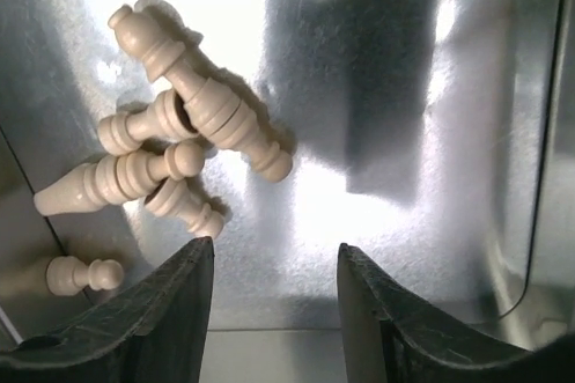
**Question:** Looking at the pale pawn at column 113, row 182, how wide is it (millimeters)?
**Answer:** In reality, the pale pawn at column 113, row 182 is 16 mm wide.

